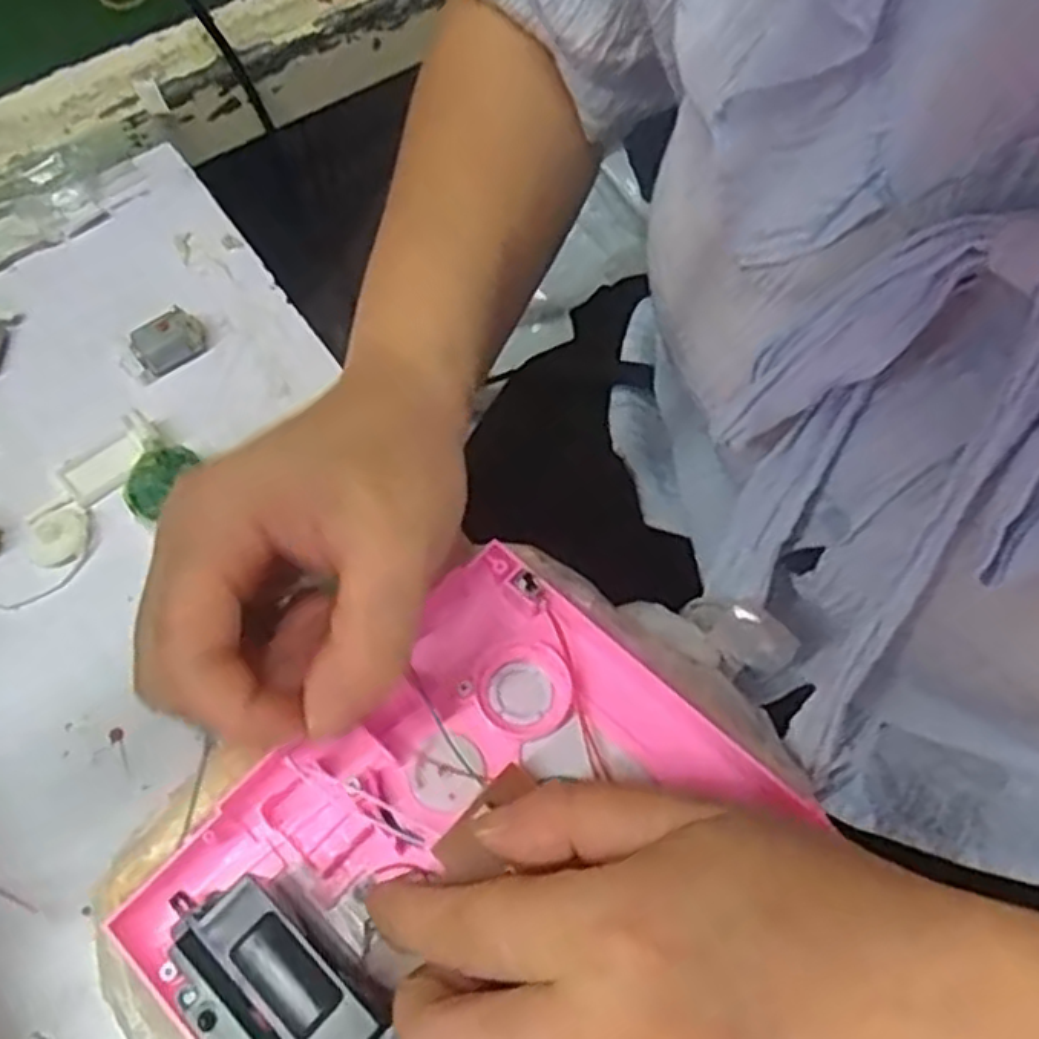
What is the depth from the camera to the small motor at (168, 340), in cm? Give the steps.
Opposite edges: (132, 361), (203, 323)
Actual size parallel to the image plane ≈ 3.3 cm
Apparent size = √((203 − 132)² + (361 − 323)²) = 81 px
Focal length ≈ 910 px
Depth = focal length × actual size ÷ apparent size = 910 × 3.3 ÷ 81 = 37.1 cm
